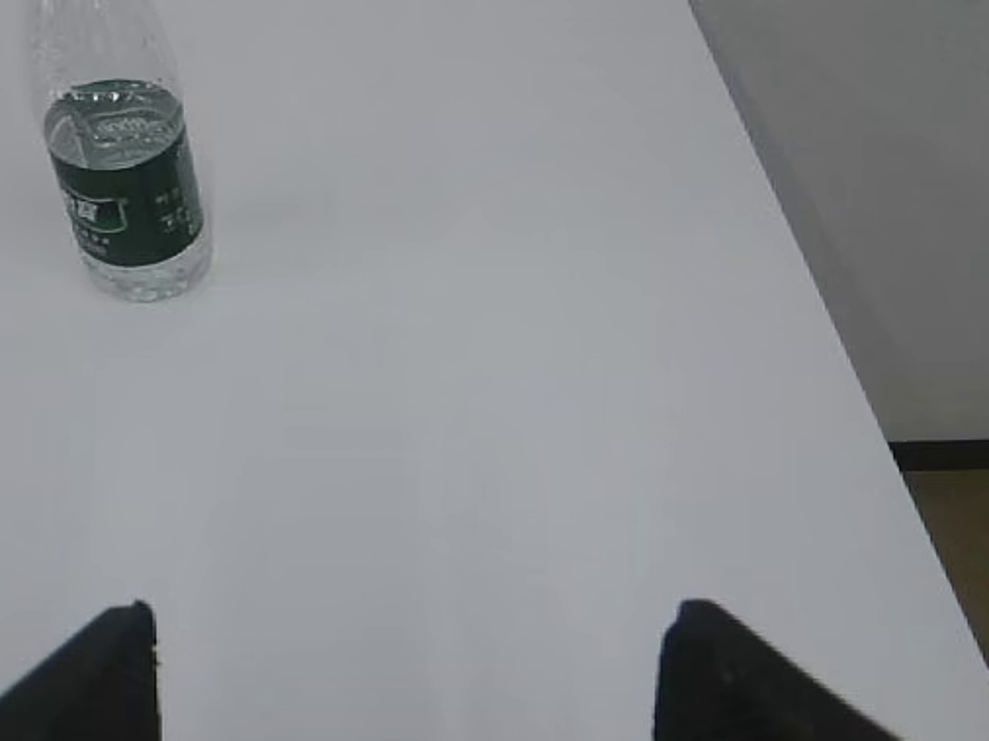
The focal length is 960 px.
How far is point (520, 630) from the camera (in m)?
0.342
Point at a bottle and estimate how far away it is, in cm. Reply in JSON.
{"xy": [128, 174], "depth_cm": 36.2}
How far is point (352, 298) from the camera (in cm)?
42.8
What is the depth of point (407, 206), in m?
0.465
